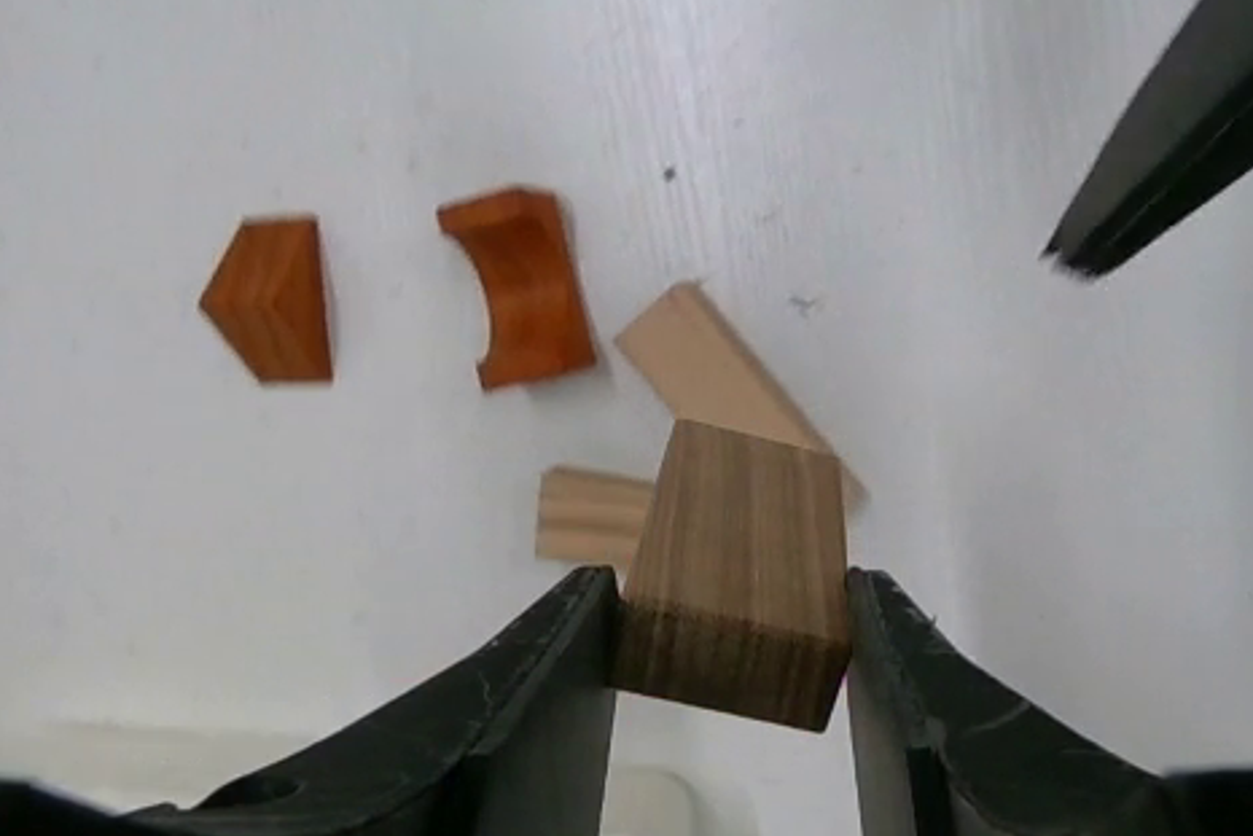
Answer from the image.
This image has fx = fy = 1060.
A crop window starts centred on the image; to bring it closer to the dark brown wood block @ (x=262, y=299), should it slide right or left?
left
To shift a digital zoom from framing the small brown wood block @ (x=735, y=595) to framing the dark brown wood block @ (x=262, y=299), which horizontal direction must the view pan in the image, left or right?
left
